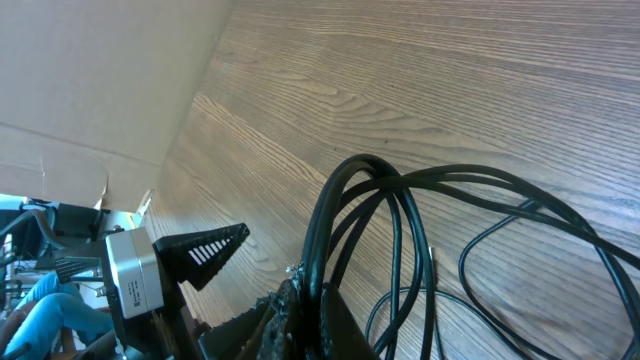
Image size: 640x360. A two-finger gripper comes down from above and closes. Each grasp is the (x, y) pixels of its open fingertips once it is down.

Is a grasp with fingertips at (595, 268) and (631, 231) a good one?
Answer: Yes

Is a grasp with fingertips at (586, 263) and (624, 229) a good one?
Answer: Yes

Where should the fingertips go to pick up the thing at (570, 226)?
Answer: [[577, 252], [599, 221]]

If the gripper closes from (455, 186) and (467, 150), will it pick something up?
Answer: No

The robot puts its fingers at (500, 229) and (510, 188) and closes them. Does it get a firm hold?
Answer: No

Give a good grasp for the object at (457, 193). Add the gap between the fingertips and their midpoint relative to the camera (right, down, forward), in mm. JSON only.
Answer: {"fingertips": [[456, 210], [468, 181]], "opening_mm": 33, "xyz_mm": [153, 19, 341]}

